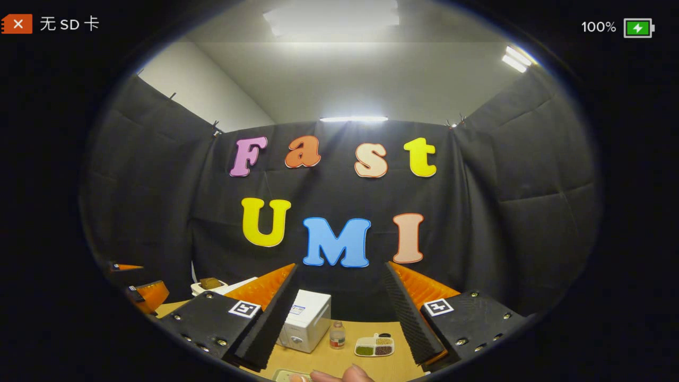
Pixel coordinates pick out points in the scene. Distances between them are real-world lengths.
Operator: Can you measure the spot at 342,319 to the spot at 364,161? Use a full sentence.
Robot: The distance separating the spot at 342,319 and the spot at 364,161 is roughly 95.4 centimetres.
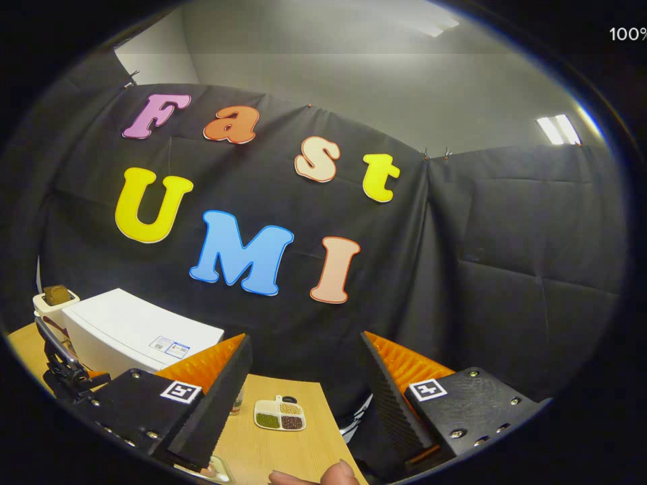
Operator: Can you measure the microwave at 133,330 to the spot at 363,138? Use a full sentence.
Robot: The distance separating the microwave at 133,330 and the spot at 363,138 is roughly 118.1 centimetres.
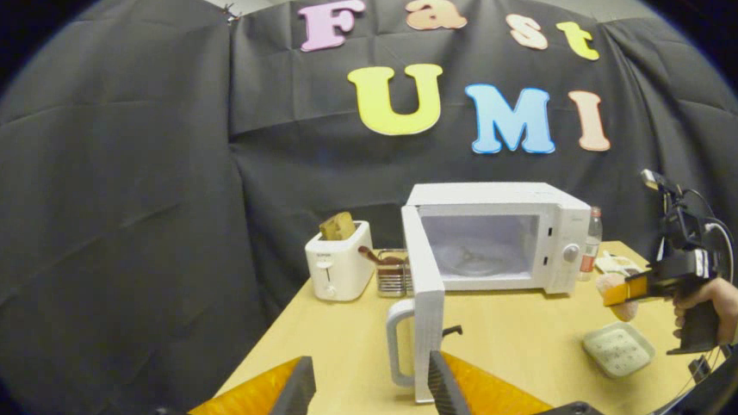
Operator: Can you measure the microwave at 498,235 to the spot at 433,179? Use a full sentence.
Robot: The distance separating the microwave at 498,235 and the spot at 433,179 is roughly 35.7 centimetres.
